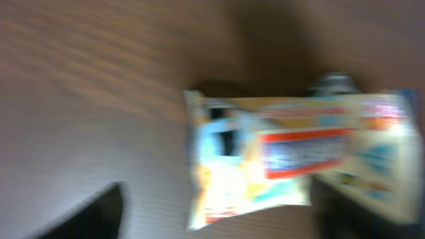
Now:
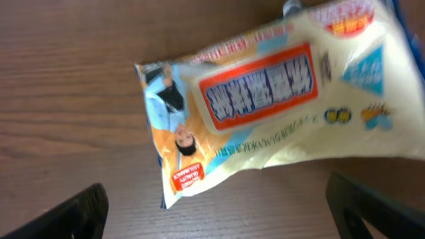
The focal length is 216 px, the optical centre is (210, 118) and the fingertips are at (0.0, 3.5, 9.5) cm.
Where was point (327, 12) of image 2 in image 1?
[367, 106]
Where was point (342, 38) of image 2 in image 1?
[370, 129]
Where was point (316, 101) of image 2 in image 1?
[338, 167]
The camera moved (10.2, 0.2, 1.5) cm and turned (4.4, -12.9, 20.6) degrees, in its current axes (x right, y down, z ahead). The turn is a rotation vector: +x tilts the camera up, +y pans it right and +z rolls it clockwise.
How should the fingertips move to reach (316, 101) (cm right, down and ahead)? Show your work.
Match in image 1: (338, 167)
Lens distortion: small
With the camera's turn undone = (338, 167) rotated by (-4.4, 12.9, -20.6) degrees = (432, 127)
Parallax in x = 432 − 316 = 116 px
Pixels from centre = 432 − 210 = 222 px
Depth = (focal length × move right − pixels from centre × move ahead) ÷ parallax = (216 × 10.2 − 222 × 1.5) ÷ 116 = (2203.2 − 333) ÷ 116 = 1870.2 ÷ 116 = 16.1 cm
Right of the camera = (x − centre x) × depth ÷ focal length = (316 − 210) × 16.1 ÷ 216 = 7.9 cm
Down from the camera = (y − centre y) × depth ÷ focal length = (101 − 118) × 16.1 ÷ 216 = -1.3 cm
From the fingertips = (right, down, depth) − fingertips = (7.9, -1.3, 16.1) − (0.0, 3.5, 9.5) = (7.9, -4.8, 6.6) cm
If I closed now, would that point be between the fingertips? no
